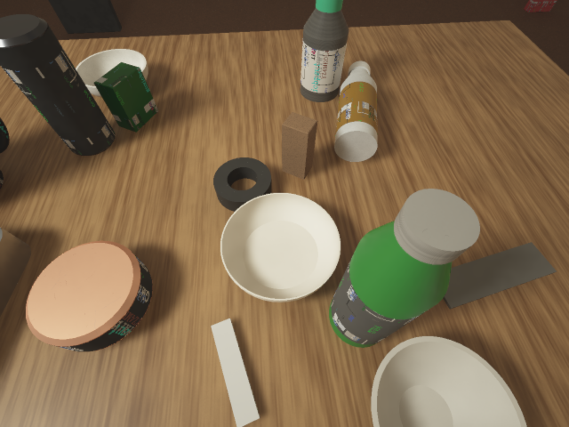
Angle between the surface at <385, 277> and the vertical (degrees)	21
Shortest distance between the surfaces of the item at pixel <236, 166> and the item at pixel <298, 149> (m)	0.02
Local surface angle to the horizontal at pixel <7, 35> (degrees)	1
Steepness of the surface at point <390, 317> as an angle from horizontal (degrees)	90
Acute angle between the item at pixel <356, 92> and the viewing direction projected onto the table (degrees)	9
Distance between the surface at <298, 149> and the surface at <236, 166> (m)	0.07
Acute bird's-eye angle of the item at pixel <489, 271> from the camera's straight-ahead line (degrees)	72
